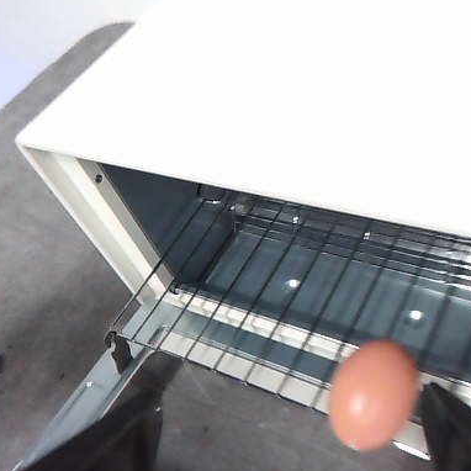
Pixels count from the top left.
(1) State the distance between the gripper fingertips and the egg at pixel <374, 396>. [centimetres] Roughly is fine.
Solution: About 18 cm straight-line.
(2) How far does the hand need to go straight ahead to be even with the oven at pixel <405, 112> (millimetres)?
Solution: Roughly 157 mm ahead of the tips.
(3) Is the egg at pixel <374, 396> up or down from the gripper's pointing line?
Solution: You'd move down.
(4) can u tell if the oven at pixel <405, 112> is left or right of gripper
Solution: The oven at pixel <405, 112>? right.
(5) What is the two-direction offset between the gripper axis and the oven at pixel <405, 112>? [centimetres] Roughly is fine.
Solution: You'd move 5 cm right and 5 cm up.
